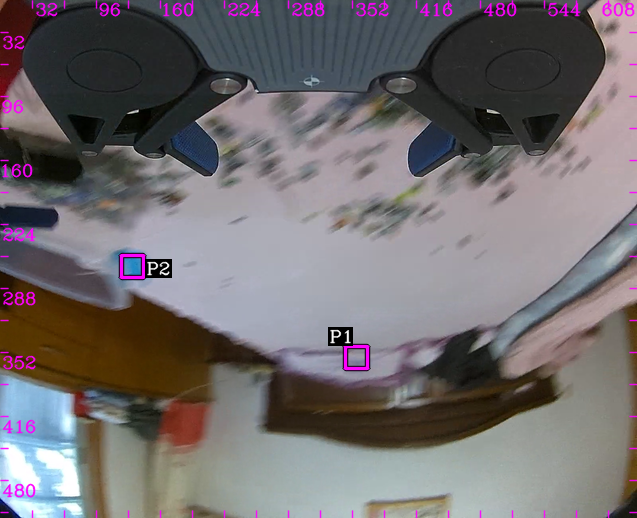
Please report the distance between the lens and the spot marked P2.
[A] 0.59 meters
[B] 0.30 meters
B
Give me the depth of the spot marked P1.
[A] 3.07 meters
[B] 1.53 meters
B
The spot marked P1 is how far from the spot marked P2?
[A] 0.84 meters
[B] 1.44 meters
B
